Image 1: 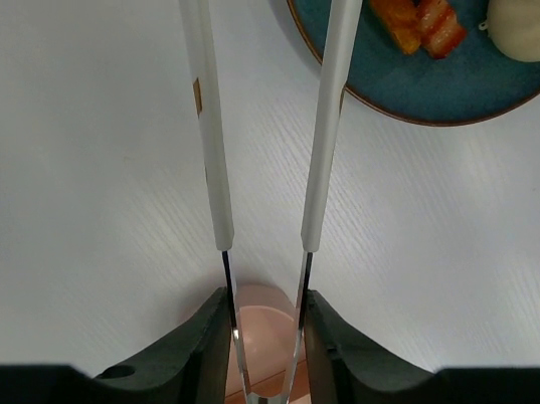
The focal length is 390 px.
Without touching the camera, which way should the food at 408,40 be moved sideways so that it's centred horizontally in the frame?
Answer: left
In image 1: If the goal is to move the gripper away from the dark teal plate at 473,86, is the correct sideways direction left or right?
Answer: left
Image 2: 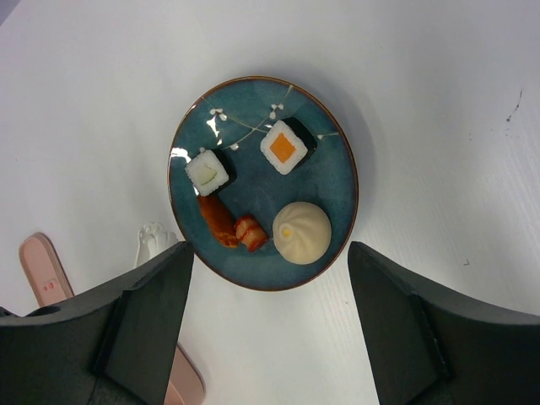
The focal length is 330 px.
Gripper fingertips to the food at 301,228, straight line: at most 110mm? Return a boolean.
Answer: False
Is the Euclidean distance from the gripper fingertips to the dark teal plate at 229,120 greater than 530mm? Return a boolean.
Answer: False
